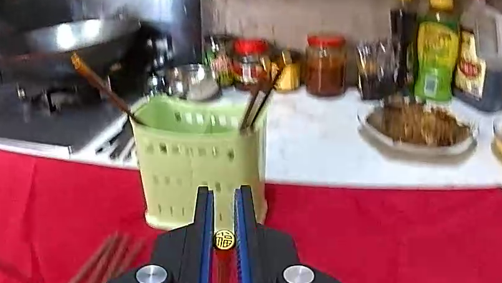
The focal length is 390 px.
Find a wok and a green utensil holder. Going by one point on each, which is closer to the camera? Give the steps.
Wok: at (45, 57), depth ≈ 65.2 cm
Green utensil holder: at (191, 144), depth ≈ 38.8 cm
Depths: 38.8 < 65.2
Closer to the camera: green utensil holder
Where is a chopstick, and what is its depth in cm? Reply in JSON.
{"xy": [80, 65], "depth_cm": 33.9}
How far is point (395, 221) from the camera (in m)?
0.418
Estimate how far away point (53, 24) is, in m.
1.016
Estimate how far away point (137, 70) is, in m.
1.001
